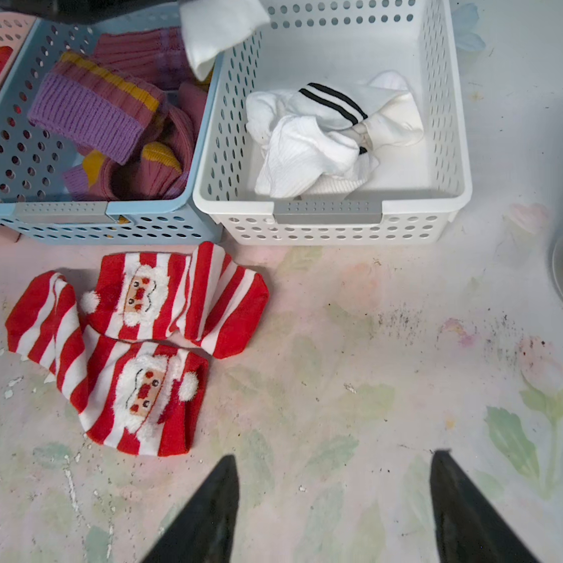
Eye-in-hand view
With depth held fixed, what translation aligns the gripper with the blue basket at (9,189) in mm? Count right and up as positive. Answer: (-307, 11)
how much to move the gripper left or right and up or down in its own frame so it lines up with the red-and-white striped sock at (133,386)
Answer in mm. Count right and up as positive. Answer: (-161, -115)
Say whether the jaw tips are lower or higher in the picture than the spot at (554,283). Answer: lower
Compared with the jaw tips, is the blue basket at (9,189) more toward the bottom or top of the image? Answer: top
